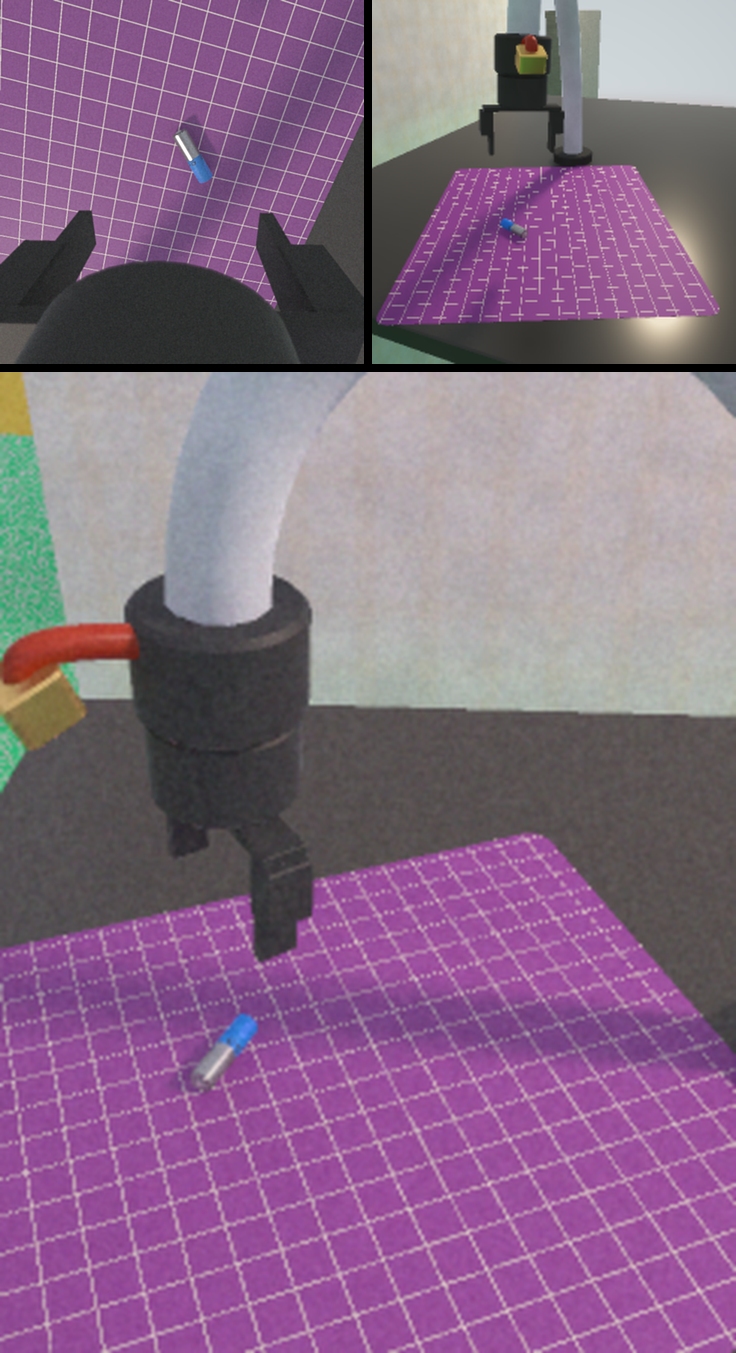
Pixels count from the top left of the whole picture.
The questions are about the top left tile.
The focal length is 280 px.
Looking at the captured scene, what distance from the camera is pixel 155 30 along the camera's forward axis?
218 mm

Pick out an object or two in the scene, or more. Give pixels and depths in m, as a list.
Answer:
- battery (192,155): 0.240 m

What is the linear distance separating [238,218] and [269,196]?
38 millimetres

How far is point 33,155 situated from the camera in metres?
0.250

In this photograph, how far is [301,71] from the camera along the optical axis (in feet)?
0.764

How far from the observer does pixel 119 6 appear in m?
0.211

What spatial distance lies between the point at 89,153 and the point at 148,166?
5.5cm

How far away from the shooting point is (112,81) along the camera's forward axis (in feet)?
0.755

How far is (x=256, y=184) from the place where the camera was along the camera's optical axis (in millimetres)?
268

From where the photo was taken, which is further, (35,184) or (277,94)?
(35,184)

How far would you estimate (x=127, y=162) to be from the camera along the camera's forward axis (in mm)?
255

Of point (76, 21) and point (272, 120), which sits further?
point (272, 120)

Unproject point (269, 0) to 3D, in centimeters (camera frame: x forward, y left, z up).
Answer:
(21.4, -6.8, 14.1)

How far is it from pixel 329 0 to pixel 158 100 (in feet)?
0.509

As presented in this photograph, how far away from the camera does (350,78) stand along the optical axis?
237 millimetres

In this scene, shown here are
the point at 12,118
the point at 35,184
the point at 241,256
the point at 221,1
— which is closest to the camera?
the point at 221,1

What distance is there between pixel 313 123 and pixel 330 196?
0.257ft

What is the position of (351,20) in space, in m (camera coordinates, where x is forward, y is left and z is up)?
(0.221, -0.136, 0.130)
